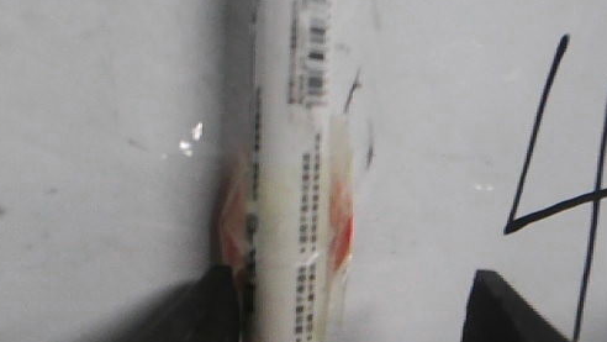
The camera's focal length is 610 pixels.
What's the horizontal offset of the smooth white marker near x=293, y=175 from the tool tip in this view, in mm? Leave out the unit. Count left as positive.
+11

